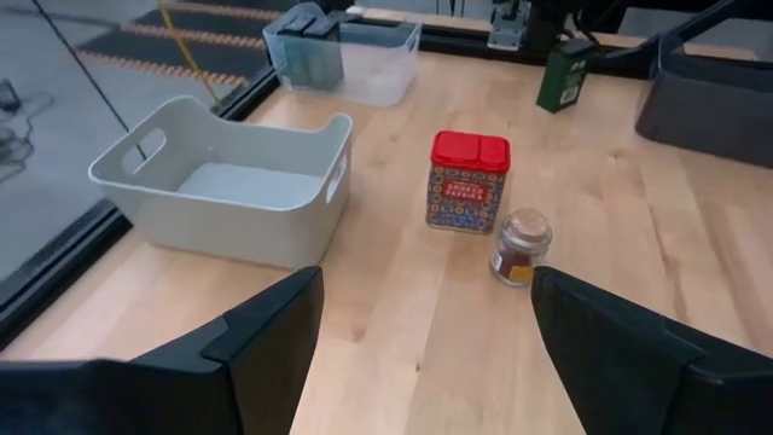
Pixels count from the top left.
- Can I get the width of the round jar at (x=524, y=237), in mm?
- I'd estimate 37 mm.
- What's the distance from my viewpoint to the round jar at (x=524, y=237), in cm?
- That's 29.4 cm.
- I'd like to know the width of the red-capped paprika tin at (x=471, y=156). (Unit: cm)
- Probably around 6.2 cm.
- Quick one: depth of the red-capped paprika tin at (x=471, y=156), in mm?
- About 325 mm from the camera.
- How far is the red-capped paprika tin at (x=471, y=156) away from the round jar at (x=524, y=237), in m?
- ~0.080 m
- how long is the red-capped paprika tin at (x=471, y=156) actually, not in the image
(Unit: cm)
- It's 8.8 cm long.
